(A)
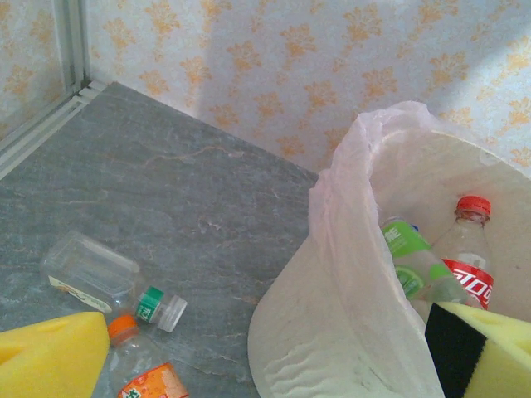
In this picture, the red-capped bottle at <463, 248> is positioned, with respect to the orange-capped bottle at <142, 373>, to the right.
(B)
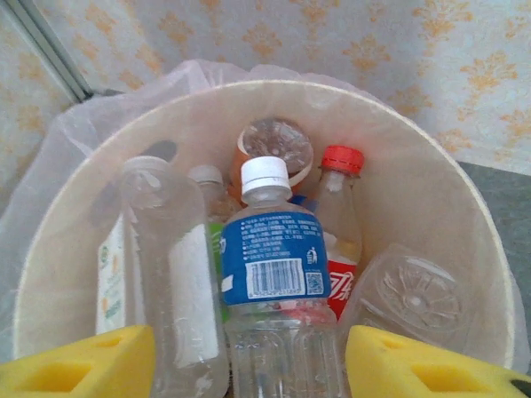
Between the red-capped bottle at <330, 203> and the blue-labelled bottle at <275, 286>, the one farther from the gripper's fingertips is the red-capped bottle.
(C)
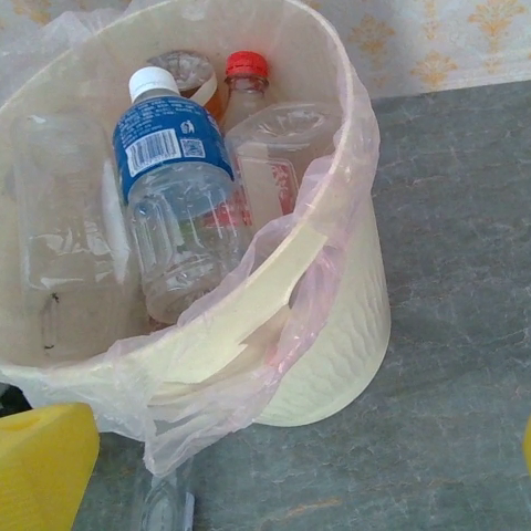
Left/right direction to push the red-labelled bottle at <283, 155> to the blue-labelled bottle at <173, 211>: left.
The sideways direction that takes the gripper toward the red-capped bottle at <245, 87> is left.
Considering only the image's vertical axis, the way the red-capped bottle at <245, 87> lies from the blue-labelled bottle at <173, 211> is up.
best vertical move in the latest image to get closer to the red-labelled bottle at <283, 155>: up
